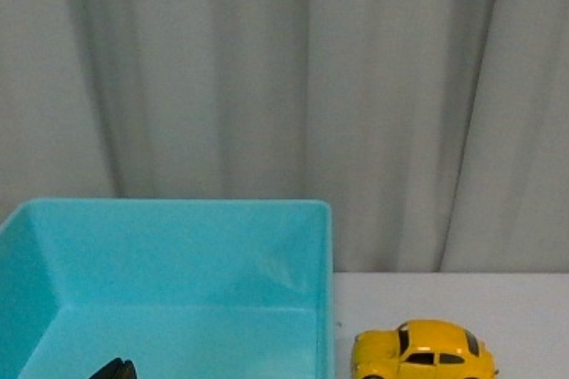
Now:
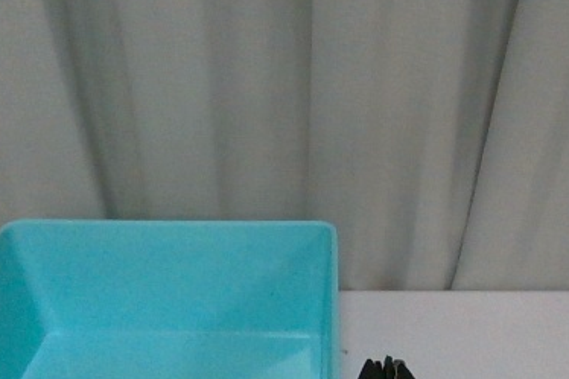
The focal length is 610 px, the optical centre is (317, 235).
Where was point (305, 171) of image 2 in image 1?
[301, 157]
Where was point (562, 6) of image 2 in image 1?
[534, 3]
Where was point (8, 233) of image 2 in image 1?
[26, 210]
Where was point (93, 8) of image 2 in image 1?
[109, 4]
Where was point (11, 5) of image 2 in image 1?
[35, 0]
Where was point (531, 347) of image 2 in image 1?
[513, 323]
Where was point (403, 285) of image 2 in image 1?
[395, 267]
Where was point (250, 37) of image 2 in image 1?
[252, 31]
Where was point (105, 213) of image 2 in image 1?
[117, 195]
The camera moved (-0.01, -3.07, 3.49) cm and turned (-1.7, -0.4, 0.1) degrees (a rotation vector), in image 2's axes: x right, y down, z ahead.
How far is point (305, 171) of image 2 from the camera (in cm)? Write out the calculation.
Match in image 1: (301, 157)
Lens distortion: small
Without the rotation = (301, 157) rotated by (1.7, 0.4, -0.1) degrees = (305, 139)
Shift in y = 139 - 171 = -32 px
Pixels from centre = 139 - 235 = -96 px
Depth = (focal length * move down - pixels from centre * move ahead) / shift = (610 * (-3.07) - (-96) * 3.49) / (-32) = (-1872.7 - (-335.04)) / (-32) = -1537.66 / (-32) = 48.1 cm
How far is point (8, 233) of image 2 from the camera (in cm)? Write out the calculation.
Match in image 1: (26, 210)
Lens distortion: small
Without the rotation = (26, 210) rotated by (1.7, 0.4, -0.1) degrees = (31, 192)
Shift in y = 192 - 233 = -41 px
Pixels from centre = 192 - 235 = -43 px
Depth = (focal length * move down - pixels from centre * move ahead) / shift = (610 * (-3.07) - (-43) * 3.49) / (-41) = (-1872.7 - (-150.07)) / (-41) = -1722.63 / (-41) = 42.0 cm
